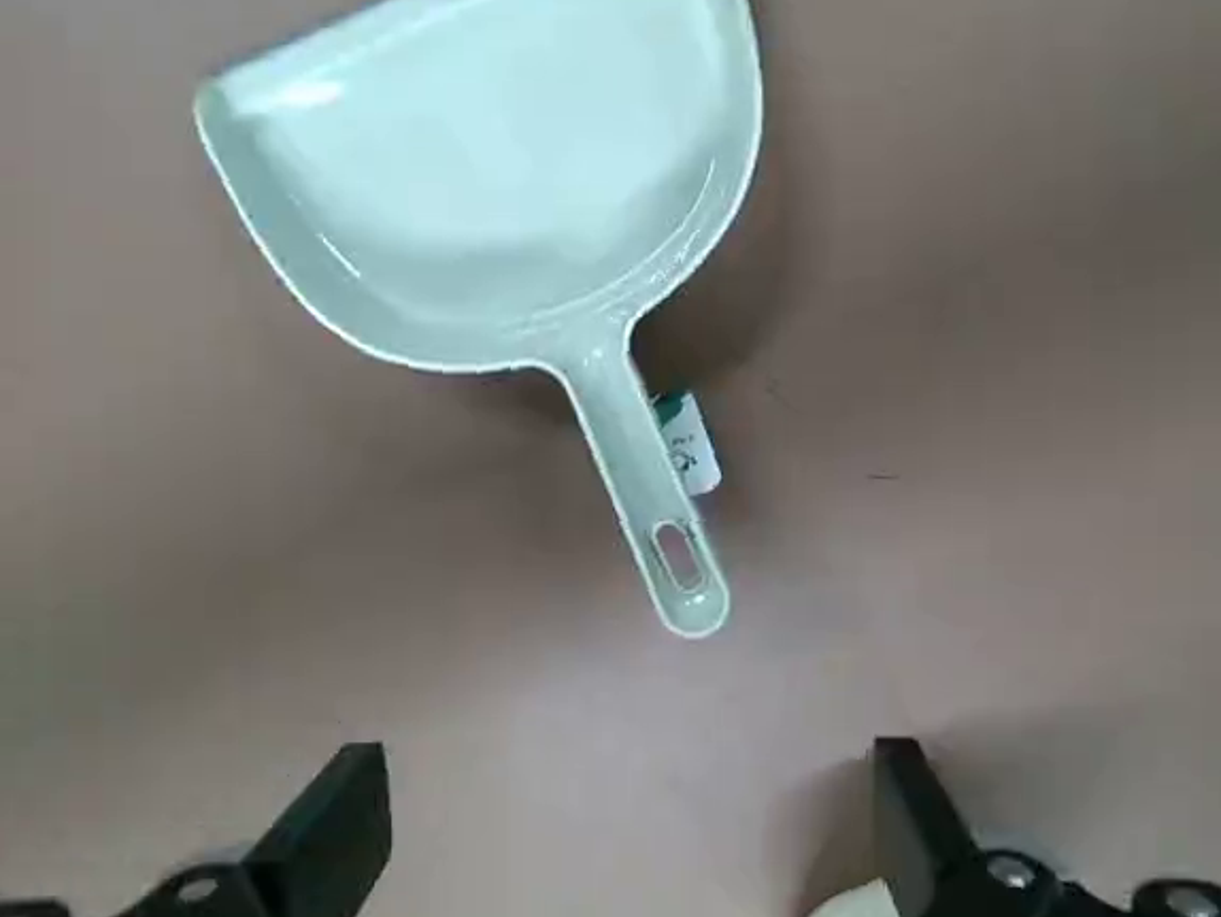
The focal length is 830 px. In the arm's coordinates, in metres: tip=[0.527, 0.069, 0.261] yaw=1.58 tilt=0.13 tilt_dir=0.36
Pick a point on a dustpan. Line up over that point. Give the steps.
Dustpan: at (479, 171)
Where the gripper would land: (642, 481)
Gap right in the picture ≈ -0.071 m
Gap up in the picture ≈ 0.128 m
Picture right, in the arm's axes = (cos(yaw), sin(yaw)) = (cos(1.58), sin(1.58)) = (-0.009, 1.000)
Picture up, in the arm's axes = (-sin(yaw), cos(yaw)) = (-1.000, -0.009)
Move = gap right × picture right + gap up × picture up = -0.071 × (-0.009, 1.000) + 0.128 × (-1.000, -0.009) = (-0.127, -0.072) m
Goal = tip + move = (0.527, 0.069) + (-0.127, -0.072) = (0.400, -0.003) m
Distance to move = √((-0.127)² + (-0.072)²) = 0.146 m
Lined up to begin with (within 0.02 m)? 0.146 ≥ 0.02, so no
